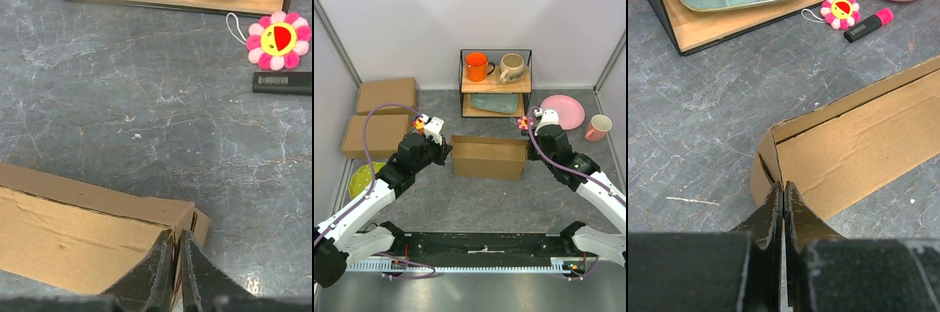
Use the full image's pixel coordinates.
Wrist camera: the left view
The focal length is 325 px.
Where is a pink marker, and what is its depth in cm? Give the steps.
Position in the image: (302, 83)
Endpoints: (301, 94), (302, 71)
Size in the image = √((302 - 301)² + (94 - 71)²) = 23 px
Real size ≈ 2.5 cm
Depth = focal length · real size / size in the image = 325 · 2.5 / 23 = 35.3 cm
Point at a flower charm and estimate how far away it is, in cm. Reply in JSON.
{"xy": [279, 32], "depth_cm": 36.5}
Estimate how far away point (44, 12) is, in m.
0.429
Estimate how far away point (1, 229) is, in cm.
19.3
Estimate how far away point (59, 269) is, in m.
0.186
